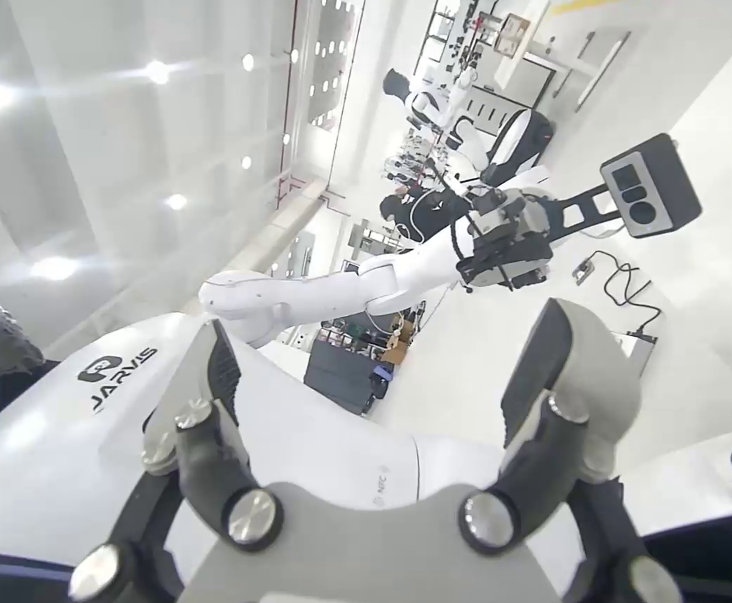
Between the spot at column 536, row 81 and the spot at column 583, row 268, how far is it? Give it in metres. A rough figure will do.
approx 2.67 metres
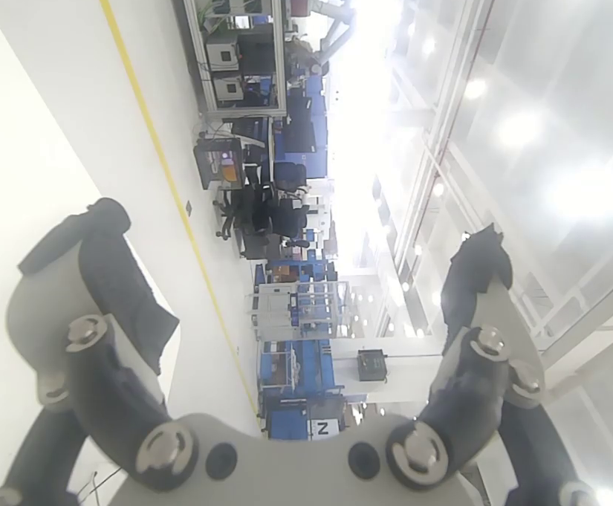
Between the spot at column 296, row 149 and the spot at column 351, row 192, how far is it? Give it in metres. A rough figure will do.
approx 2.46 metres
